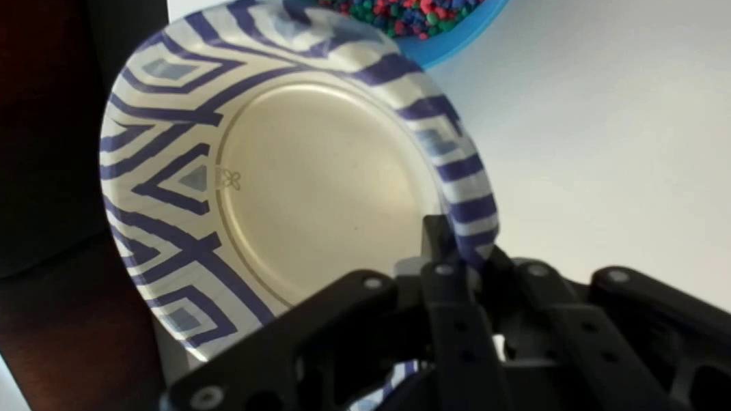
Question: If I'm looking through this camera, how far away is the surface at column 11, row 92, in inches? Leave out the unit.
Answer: 34.2

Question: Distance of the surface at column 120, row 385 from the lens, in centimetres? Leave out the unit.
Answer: 124.2

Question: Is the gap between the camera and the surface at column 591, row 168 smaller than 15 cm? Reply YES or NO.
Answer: NO

